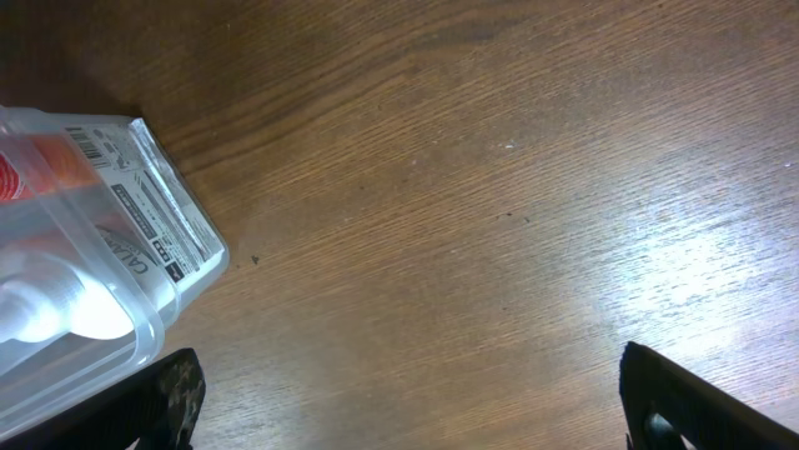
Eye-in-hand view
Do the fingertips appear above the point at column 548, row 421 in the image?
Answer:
Yes.
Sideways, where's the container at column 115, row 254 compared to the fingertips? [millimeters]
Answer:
Left by 122 millimeters.
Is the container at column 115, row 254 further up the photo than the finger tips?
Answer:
Yes.
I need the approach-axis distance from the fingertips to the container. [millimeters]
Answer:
81 millimeters.
